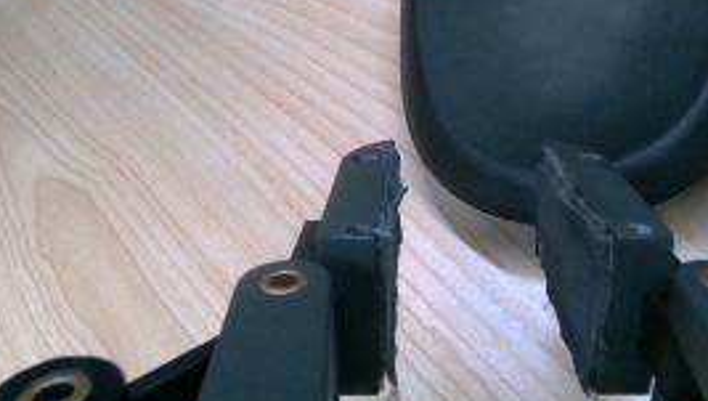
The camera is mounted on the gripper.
[request] Which has the lower depth value, the spot at pixel (112, 357) or the spot at pixel (465, 370)?
[reply] The spot at pixel (465, 370), by the look of it.
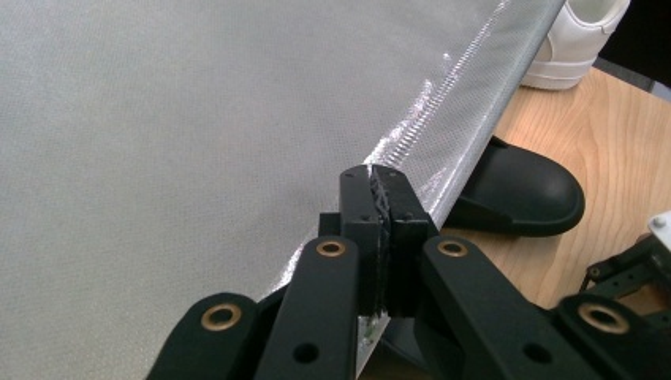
[request] Which has the lower depth value, the spot at pixel (605, 203) or the spot at pixel (89, 186)?
[reply] The spot at pixel (89, 186), by the look of it.
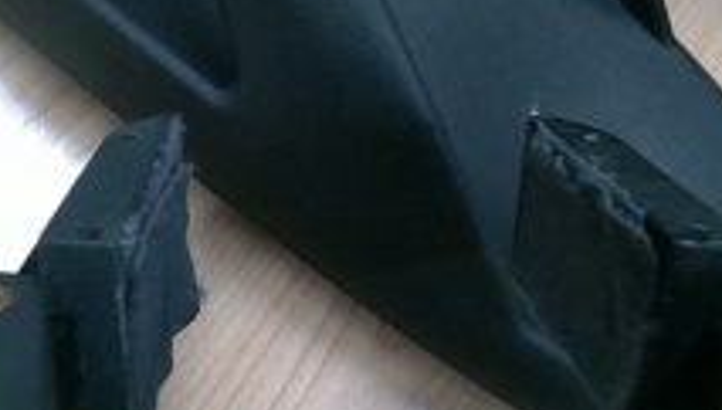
[request] Which has the lower depth value, the spot at pixel (533, 62) or the spot at pixel (706, 242)?
[reply] The spot at pixel (706, 242), by the look of it.
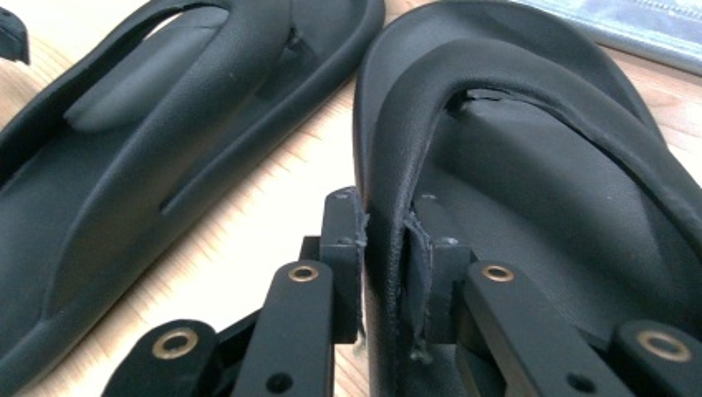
[request] Which has the lower depth value, the spot at pixel (275, 186) or the spot at pixel (432, 202)?
[reply] The spot at pixel (432, 202), by the look of it.
